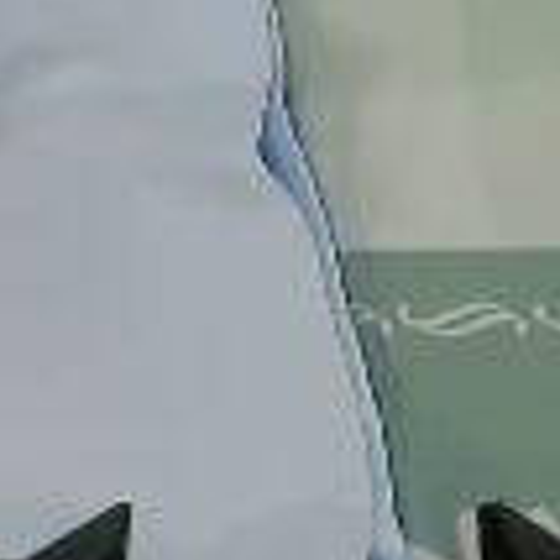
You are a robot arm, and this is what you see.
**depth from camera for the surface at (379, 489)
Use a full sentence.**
Looking through the camera, the surface at (379, 489) is about 33.8 centimeters away.

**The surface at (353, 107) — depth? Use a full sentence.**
The distance between the lens and the surface at (353, 107) is 29.7 centimeters.

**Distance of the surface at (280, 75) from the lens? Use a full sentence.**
The distance between the lens and the surface at (280, 75) is 30.1 centimeters.

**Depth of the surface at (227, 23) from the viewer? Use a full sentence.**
From the lens, the surface at (227, 23) is about 30.2 centimeters away.

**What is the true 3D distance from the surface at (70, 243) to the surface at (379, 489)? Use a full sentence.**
The distance of the surface at (70, 243) from the surface at (379, 489) is about 11.5 centimeters.

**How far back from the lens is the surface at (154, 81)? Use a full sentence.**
From the lens, the surface at (154, 81) is about 31.8 centimeters away.

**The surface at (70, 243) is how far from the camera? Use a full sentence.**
The estimated depth of the surface at (70, 243) from the camera is 35.3 centimeters.

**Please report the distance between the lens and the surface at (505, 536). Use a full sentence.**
The surface at (505, 536) is at a depth of 17.8 centimeters.

